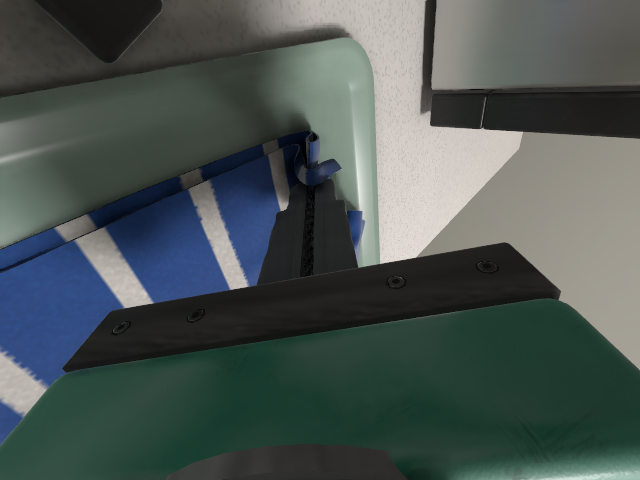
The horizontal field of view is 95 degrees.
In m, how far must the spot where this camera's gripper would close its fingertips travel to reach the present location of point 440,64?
0.175

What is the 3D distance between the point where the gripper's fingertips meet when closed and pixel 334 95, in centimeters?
7.3

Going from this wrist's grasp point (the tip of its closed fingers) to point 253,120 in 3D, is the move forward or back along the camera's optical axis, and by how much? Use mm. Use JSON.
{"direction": "back", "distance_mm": 26}

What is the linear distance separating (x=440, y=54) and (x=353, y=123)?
0.358ft

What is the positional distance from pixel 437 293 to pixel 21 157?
0.448 ft

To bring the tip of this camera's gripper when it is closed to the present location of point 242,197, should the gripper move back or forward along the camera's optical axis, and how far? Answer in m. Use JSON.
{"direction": "back", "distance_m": 0.019}

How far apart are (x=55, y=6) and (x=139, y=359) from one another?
86 millimetres

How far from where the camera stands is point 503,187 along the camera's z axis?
1.048 m

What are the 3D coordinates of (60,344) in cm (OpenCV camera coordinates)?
(-10.9, 4.4, 12.3)

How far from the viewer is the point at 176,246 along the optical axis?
14.6 cm

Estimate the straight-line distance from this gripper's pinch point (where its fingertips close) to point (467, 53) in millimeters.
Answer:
178

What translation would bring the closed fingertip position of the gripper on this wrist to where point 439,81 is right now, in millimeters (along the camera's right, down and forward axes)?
(108, -113, 72)

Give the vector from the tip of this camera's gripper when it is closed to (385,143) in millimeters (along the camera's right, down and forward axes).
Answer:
(62, -61, 78)

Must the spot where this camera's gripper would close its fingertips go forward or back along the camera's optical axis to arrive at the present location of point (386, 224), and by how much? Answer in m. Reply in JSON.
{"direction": "forward", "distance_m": 0.125}

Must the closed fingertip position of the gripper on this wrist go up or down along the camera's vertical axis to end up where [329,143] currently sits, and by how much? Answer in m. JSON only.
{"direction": "up", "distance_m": 0.042}

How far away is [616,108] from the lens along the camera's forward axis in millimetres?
192

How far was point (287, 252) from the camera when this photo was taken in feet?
0.363

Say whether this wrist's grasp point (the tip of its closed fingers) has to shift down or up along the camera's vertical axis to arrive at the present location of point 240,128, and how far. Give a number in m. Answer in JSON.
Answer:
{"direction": "up", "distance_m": 0.033}

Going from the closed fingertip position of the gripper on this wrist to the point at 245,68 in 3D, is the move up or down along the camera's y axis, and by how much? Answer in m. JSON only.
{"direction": "up", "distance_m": 0.054}

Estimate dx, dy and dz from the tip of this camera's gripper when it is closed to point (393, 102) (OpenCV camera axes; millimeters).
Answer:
(66, -93, 68)
